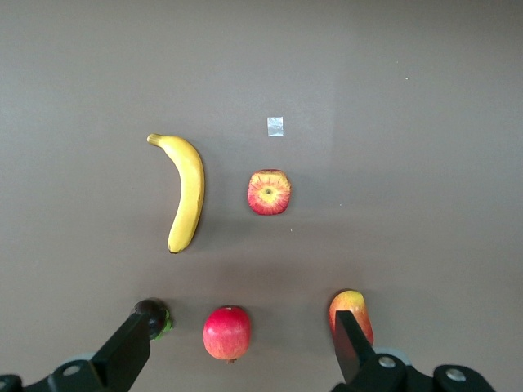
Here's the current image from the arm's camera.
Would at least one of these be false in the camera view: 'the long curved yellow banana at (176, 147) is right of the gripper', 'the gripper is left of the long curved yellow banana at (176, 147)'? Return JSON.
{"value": "yes"}
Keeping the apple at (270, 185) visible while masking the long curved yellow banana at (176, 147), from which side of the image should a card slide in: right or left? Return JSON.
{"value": "left"}
